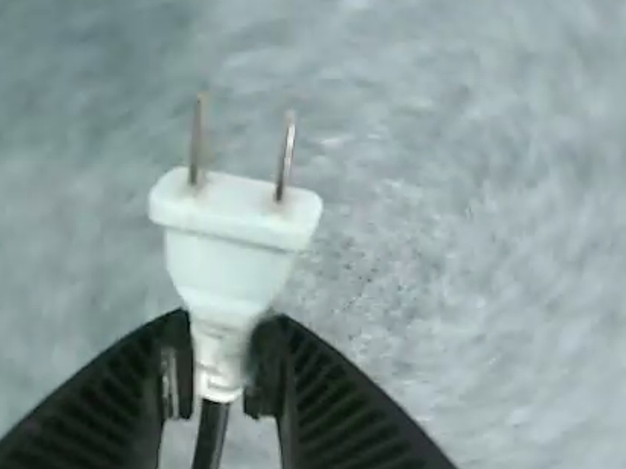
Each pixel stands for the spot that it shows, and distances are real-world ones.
Prompt: Let me check the distance from the spot at pixel (155,330) to the spot at pixel (477,166). Roughly is fine.
Response: 91 millimeters.

Prompt: Let me check the distance from the spot at pixel (3,78) to the spot at pixel (582,169). Roughly is fine.
Response: 141 millimeters.

Prompt: Let me check the distance from the spot at pixel (616,158) to the spot at pixel (38,217). Roughly is fine.
Response: 144 millimeters.

Prompt: Estimate the camera's range to the spot at pixel (582,169). Roughly is fine.
Response: 169 millimeters.

Prompt: What's the range from the camera to the spot at pixel (50,78)? Roughly is fine.
Response: 160 millimeters.

Prompt: Depth to the spot at pixel (477,166), please. Roughly is fine.
Response: 169 millimeters.

Prompt: i need the depth for the spot at pixel (38,217)
Roughly is fine.
Response: 175 millimeters.

Prompt: Tell me the distance from the viewpoint to the spot at pixel (3,78). Roughly is fine.
Response: 161 millimeters.

